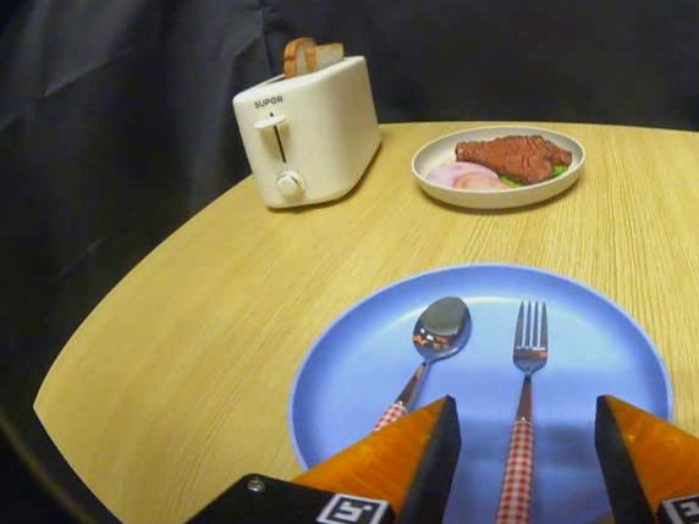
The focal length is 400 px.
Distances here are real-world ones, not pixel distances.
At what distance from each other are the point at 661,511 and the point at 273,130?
0.453 metres

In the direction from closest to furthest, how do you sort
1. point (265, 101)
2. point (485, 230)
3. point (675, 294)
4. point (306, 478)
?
point (306, 478)
point (675, 294)
point (485, 230)
point (265, 101)

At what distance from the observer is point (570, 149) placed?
1.336 feet

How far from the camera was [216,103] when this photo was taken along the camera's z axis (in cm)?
87.4

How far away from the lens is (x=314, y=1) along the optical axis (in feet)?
2.460

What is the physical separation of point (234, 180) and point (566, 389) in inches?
37.22

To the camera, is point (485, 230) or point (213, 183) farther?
point (213, 183)

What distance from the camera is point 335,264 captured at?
36.7 centimetres

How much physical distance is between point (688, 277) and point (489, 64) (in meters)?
0.611

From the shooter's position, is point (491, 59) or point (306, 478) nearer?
point (306, 478)

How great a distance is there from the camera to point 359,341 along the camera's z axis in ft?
0.850

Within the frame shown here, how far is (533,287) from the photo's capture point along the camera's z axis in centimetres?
24.2

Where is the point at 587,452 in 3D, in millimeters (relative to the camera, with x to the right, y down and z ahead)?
(103, 111, 149)

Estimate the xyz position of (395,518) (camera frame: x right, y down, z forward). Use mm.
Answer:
(2, 68, 76)

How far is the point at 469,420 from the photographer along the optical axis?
0.636 feet

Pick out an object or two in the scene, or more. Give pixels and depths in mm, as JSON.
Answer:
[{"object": "blue plate", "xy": [593, 363], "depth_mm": 189}, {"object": "white toaster", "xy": [309, 131], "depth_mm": 416}, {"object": "fork", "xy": [526, 398], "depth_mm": 182}, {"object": "spoon", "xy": [433, 343], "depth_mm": 238}]

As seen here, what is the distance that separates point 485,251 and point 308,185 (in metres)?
0.230

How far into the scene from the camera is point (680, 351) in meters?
0.174
